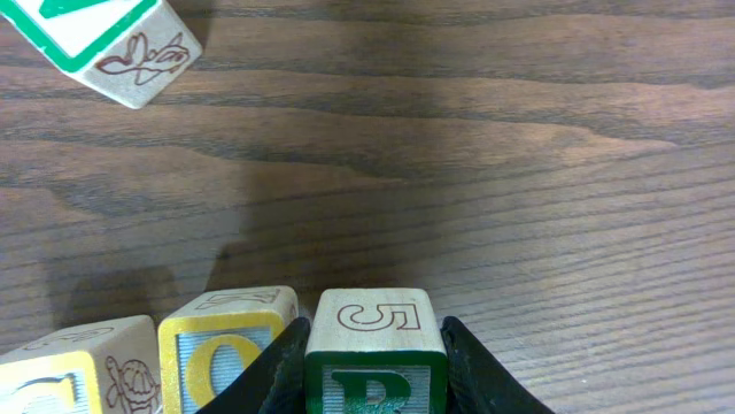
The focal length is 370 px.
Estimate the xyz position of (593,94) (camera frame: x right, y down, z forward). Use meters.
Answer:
(0.080, -0.040, 0.133)

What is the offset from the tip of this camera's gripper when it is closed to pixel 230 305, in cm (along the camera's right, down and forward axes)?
(-3.6, -0.8, 0.3)

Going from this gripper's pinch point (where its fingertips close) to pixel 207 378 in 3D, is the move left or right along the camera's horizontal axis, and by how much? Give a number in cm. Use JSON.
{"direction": "left", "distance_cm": 3.8}

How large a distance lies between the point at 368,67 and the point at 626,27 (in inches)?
3.80

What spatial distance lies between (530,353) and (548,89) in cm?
9.3

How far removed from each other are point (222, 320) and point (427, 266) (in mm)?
66

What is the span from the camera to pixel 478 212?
128 mm

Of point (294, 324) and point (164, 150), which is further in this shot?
point (164, 150)

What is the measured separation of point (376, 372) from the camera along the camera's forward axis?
0.252ft

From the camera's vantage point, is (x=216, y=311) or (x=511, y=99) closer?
(x=216, y=311)

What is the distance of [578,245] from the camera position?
131 millimetres

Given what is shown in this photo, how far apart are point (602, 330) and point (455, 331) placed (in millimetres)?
82

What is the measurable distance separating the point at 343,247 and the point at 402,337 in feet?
0.15

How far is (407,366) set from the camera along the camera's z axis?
7.7 cm

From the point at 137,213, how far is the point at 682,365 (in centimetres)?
19.7

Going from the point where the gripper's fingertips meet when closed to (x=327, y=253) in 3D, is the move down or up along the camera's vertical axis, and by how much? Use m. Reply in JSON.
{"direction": "up", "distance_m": 0.019}

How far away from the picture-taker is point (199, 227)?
0.388ft

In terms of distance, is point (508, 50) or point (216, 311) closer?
point (216, 311)

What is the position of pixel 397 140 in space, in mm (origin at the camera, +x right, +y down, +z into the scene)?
(9, -22, 125)

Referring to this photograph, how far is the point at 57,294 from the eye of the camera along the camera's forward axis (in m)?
0.11

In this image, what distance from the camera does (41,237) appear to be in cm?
11.3

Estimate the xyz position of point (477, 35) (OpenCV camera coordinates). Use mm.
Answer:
(37, -60, 129)

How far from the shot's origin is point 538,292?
130 millimetres

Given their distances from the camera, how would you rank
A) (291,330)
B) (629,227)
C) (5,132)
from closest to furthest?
(291,330)
(5,132)
(629,227)

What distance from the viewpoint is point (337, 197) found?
12.3cm

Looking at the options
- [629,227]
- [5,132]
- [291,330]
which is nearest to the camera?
[291,330]

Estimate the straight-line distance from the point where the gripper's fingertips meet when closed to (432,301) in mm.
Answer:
38
